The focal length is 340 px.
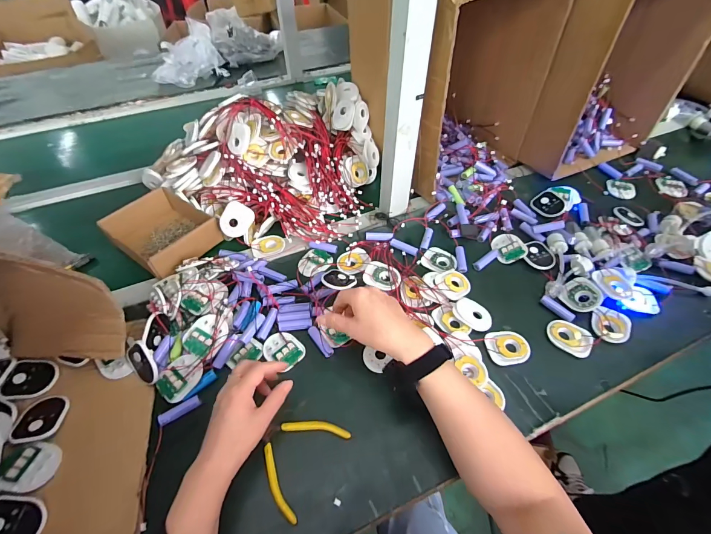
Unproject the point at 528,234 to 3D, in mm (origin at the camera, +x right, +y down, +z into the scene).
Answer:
(309, -59, 612)

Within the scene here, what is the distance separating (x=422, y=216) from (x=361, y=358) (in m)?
0.296

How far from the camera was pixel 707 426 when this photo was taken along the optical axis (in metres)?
0.994

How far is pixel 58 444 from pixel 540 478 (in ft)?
1.747

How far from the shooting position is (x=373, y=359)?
1.530ft

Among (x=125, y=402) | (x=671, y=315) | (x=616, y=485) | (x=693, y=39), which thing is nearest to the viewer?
(x=125, y=402)

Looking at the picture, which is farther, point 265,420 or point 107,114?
point 107,114

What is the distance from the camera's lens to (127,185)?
745mm

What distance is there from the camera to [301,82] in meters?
1.065

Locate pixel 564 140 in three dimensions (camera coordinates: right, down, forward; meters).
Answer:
(0.394, -0.238, 0.645)

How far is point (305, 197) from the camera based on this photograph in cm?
63.6

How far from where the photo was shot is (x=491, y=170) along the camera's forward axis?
708mm

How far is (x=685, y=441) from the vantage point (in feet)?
3.243

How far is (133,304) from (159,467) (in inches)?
10.22

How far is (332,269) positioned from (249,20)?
6.591 feet

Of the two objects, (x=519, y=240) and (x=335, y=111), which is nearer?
(x=519, y=240)

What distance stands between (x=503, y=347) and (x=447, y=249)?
0.194 meters

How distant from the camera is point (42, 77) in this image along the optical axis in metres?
1.097

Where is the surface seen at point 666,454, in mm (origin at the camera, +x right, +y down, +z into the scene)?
(895, 540, 983)

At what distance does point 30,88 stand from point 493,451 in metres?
1.541

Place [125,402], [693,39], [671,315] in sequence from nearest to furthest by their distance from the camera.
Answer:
1. [125,402]
2. [671,315]
3. [693,39]

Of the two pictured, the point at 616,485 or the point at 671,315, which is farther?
the point at 616,485

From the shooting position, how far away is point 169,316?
1.647 feet
